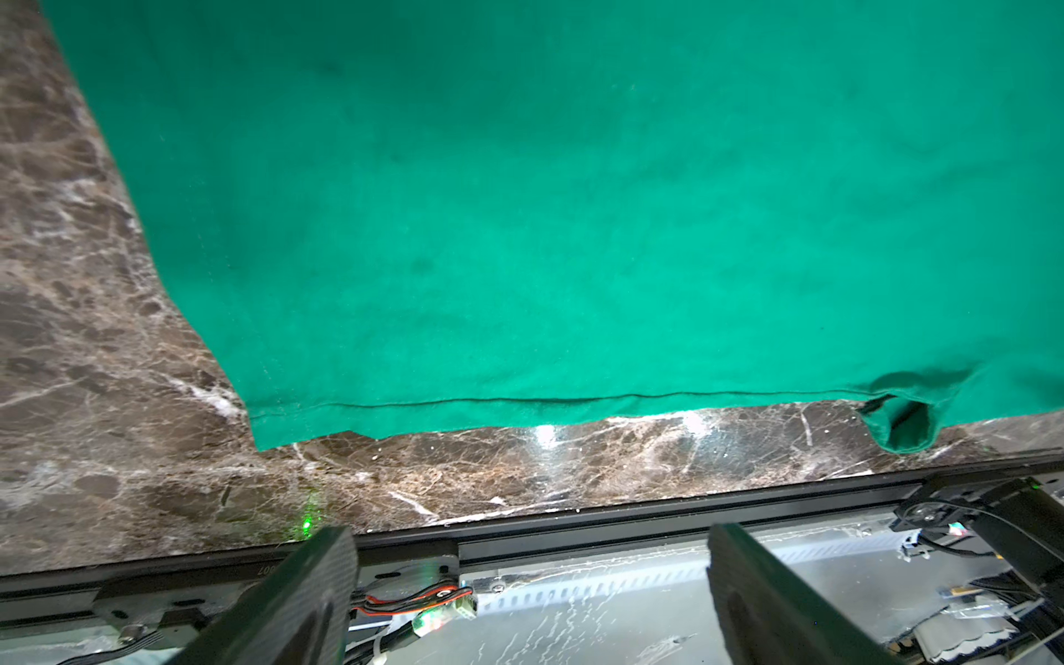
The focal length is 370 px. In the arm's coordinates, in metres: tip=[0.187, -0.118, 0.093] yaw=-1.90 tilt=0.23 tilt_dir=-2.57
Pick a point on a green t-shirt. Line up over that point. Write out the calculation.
Green t-shirt: at (574, 200)
Where the gripper would land: (492, 338)
Error right in the image ≈ 0.034 m
Error up in the image ≈ 0.055 m
Image right, in the arm's axes = (cos(yaw), sin(yaw)) = (cos(-1.90), sin(-1.90)) = (-0.323, -0.946)
Image up, in the arm's axes = (-sin(yaw), cos(yaw)) = (0.946, -0.323)
Move = error right × image right + error up × image up = 0.034 × (-0.323, -0.946) + 0.055 × (0.946, -0.323) = (0.041, -0.050) m
Target = tip + move = (0.187, -0.118) + (0.041, -0.050) = (0.228, -0.168) m
Length of the move = √(0.041² + (-0.050)²) = 0.065 m
Lined up before the move (within 0.02 m)? 0.065 ≥ 0.02, so no
